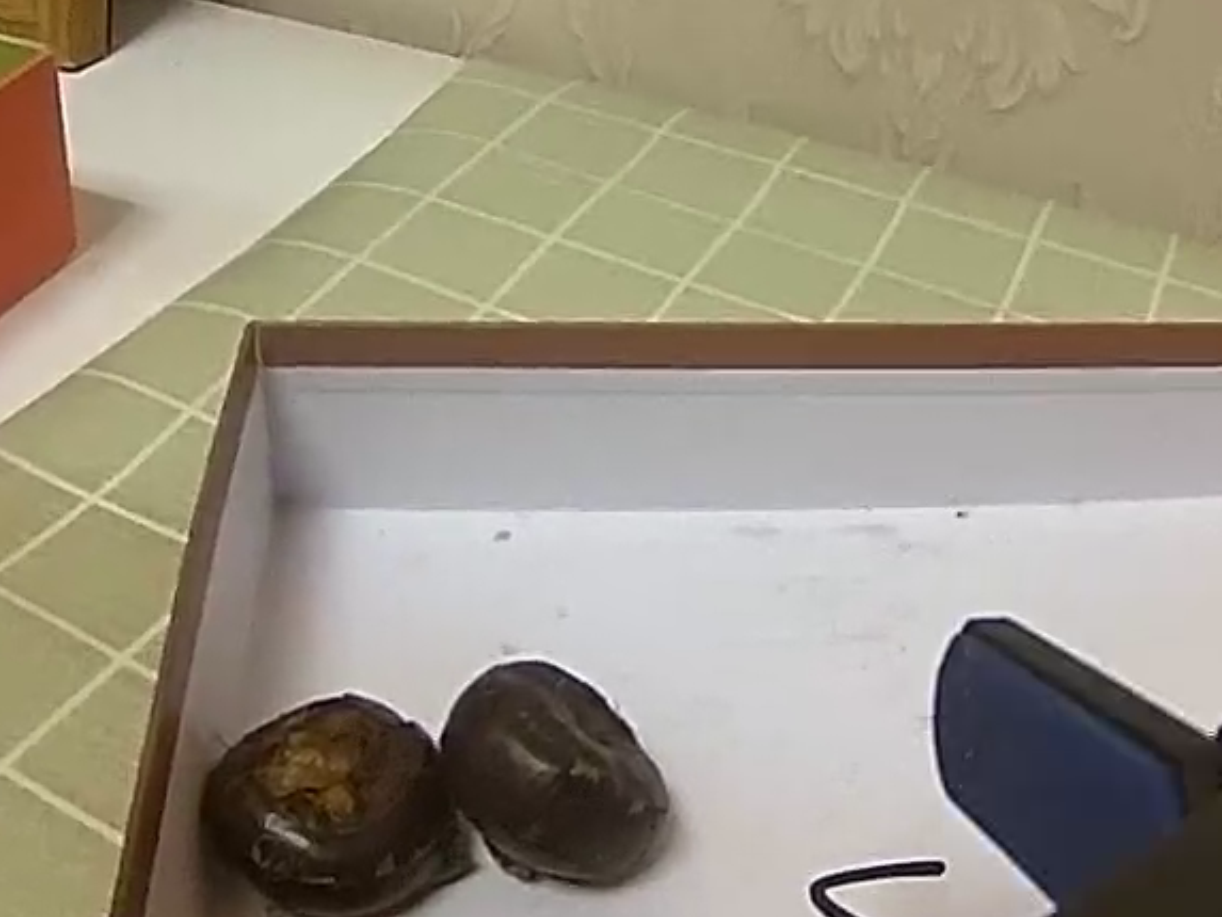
Do you think the dark fruit at pixel column 544, row 764 or the shallow white box is closer to the camera?
a) the shallow white box
b) the dark fruit
b) the dark fruit
How wide is the dark fruit at pixel column 544, row 764 from the gripper's point of view?
a) 1.7cm
b) 1.1cm
c) 4.5cm
d) 2.8cm
d) 2.8cm
In the actual world, the shallow white box at pixel column 758, row 534 is how far from the dark fruit at pixel column 544, row 764?
a) 6.4cm
b) 15.1cm
c) 9.8cm
d) 23.2cm
c) 9.8cm
